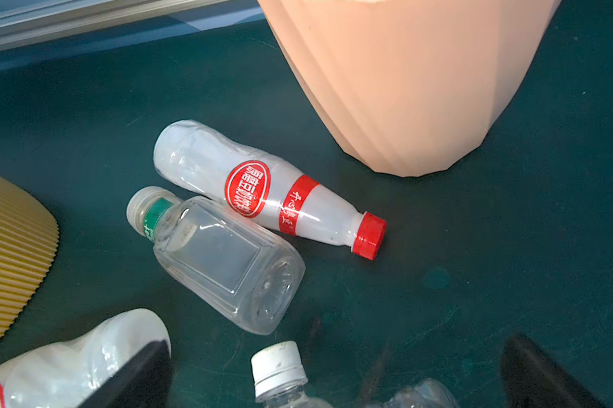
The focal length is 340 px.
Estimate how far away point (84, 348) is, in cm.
22.0
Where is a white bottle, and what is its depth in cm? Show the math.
Location: (258, 193)
Endpoints: (158, 138), (380, 243)
Size in pixels = √((380 - 158)² + (243 - 138)²) = 246 px
True size ≈ 20.0 cm
Depth = focal length · true size / size in pixels = 340 · 20.0 / 246 = 27.6 cm
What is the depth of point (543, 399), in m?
0.08
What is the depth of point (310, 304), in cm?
26.1
